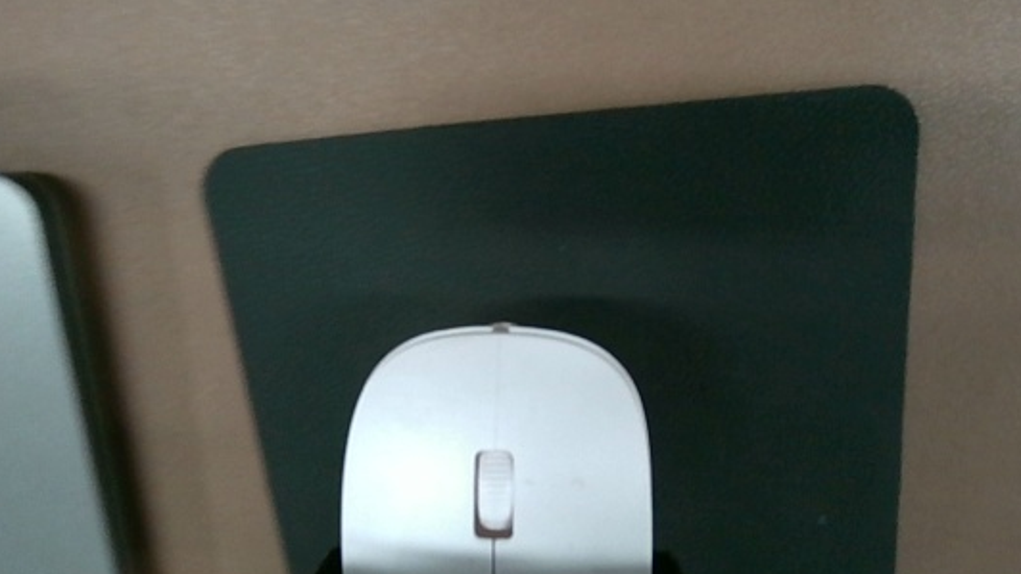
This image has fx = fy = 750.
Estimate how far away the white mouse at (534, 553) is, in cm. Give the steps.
Actual size ≈ 5.4 cm
Edges: (342, 553), (651, 553)
Size in the image = 651 - 342 = 309 px
Distance from the camera = focal length * actual size / size in the image = 750 * 5.4 / 309 = 13.1 cm
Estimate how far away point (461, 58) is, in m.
0.163
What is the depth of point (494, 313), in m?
0.178
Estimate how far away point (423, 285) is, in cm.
17.7
